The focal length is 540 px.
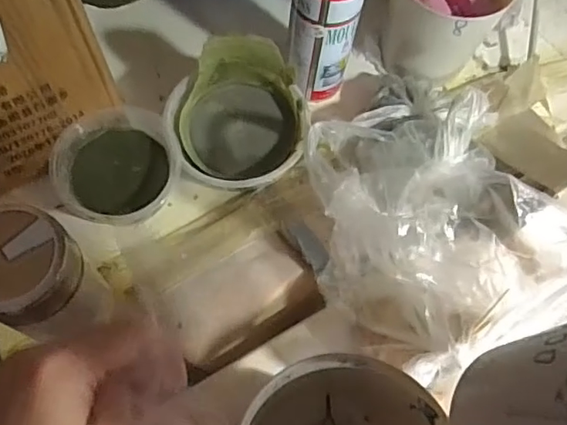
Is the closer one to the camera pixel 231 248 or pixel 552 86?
pixel 231 248

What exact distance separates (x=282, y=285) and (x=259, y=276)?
2.3 cm

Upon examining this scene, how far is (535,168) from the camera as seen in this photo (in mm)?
514

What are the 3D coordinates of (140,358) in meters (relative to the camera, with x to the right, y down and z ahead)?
(-0.128, 0.130, 0.472)

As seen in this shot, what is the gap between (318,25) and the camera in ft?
1.598

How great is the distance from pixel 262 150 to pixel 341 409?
0.828 ft

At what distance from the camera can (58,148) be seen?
0.472 m

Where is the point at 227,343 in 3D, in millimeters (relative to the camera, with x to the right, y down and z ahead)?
(-52, 120, 491)

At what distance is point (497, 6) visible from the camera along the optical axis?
524mm

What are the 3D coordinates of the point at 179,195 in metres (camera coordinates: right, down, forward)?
(-0.104, -0.017, 0.533)

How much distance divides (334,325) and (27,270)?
0.278 metres

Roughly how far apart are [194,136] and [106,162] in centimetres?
8.6

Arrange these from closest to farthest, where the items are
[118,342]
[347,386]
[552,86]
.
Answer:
[347,386] < [118,342] < [552,86]

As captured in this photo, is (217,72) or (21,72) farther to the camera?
(217,72)

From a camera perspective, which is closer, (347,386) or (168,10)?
(347,386)

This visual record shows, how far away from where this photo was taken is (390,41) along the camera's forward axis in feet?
1.932

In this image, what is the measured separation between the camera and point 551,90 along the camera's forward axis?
2.001ft

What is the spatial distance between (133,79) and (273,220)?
0.237 m

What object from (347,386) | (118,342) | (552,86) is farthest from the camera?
(552,86)

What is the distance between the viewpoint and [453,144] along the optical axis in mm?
507

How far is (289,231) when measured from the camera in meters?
0.500

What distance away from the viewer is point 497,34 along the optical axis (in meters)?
0.647

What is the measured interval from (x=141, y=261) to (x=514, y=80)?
0.446m
